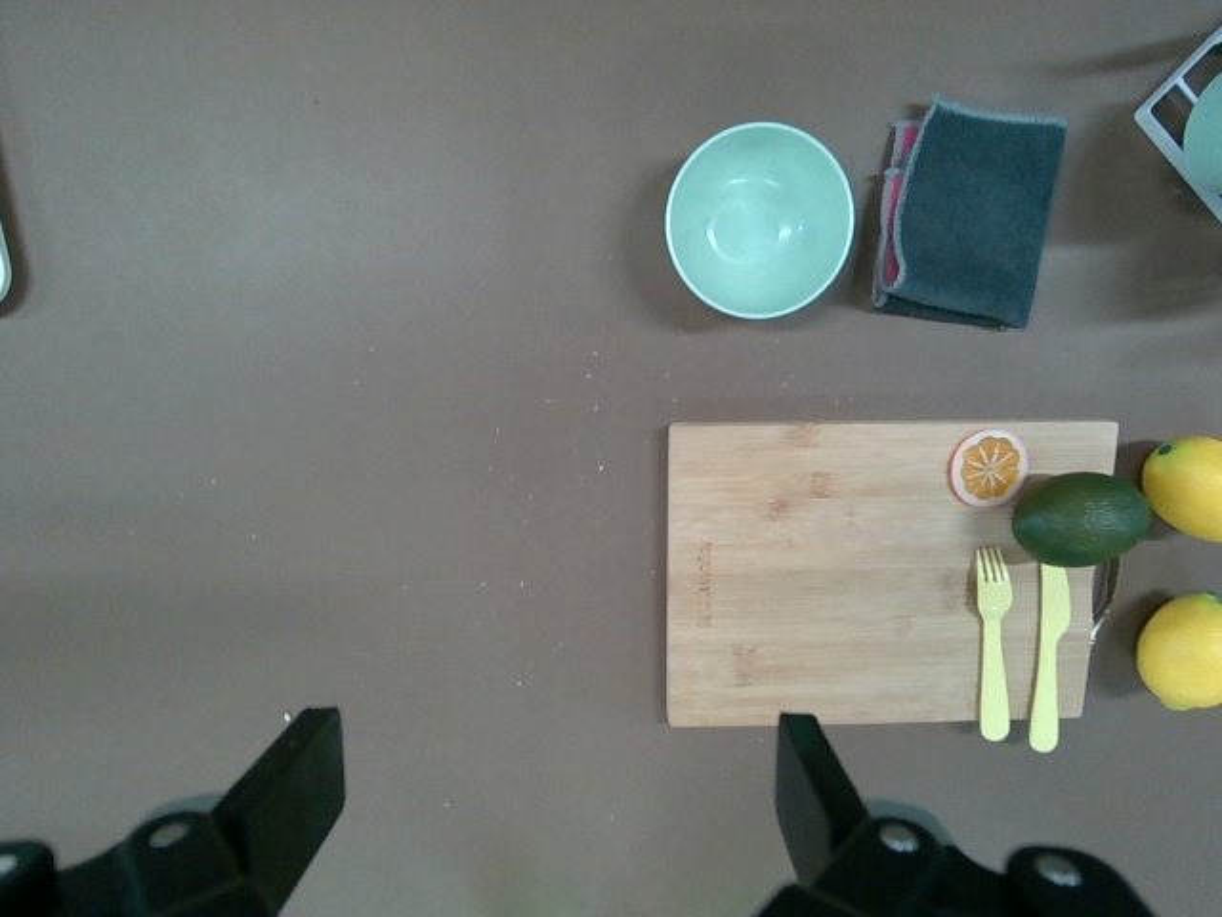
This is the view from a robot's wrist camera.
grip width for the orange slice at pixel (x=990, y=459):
56mm
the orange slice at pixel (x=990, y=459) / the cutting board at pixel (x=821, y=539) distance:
133mm
